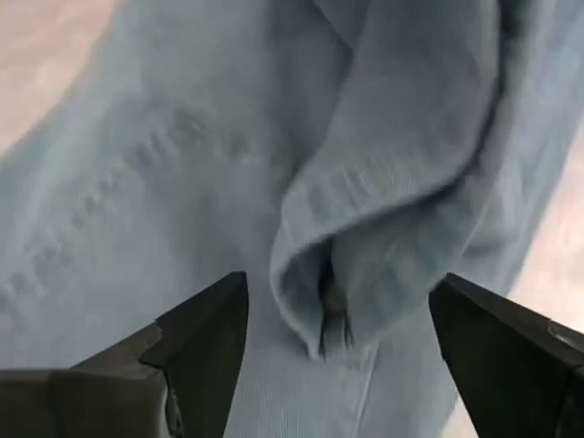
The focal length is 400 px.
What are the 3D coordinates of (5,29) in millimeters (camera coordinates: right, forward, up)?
(-157, 220, 104)

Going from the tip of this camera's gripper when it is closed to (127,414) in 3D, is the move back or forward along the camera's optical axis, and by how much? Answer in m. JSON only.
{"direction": "back", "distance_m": 0.063}

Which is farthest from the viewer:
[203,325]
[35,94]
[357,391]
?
[35,94]

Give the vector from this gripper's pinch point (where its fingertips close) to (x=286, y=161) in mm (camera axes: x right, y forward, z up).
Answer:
(-16, 76, 47)

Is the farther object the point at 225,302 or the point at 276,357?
the point at 276,357

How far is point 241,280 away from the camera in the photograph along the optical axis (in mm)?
98

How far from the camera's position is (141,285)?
15.8cm

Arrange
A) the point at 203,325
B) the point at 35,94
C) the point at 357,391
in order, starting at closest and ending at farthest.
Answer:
the point at 203,325
the point at 357,391
the point at 35,94

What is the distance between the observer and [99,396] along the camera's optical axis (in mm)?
41

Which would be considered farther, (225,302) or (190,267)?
(190,267)

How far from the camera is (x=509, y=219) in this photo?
207 millimetres

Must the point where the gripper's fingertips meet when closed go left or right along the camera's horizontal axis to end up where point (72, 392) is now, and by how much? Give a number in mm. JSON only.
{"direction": "left", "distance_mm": 34}

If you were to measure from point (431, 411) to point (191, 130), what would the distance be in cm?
15.4

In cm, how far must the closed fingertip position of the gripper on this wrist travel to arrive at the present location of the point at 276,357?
5.9

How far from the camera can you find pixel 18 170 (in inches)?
6.92

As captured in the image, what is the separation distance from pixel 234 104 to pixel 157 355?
0.494ft

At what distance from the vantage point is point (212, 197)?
17.5 cm

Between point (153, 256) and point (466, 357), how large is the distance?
12.4 centimetres

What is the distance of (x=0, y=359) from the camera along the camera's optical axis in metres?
0.135

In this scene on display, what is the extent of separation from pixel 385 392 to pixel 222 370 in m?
0.095

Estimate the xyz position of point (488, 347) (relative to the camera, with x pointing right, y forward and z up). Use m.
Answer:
(0.038, 0.075, -0.025)

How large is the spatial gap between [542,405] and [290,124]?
6.26 inches

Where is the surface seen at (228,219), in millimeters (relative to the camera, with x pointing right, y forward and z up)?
(-28, 174, 0)

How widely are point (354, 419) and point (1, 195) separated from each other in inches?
6.71

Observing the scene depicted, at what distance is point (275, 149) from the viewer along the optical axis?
18.6 centimetres

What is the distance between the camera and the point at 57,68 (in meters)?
0.217

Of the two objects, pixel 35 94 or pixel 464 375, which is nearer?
pixel 464 375
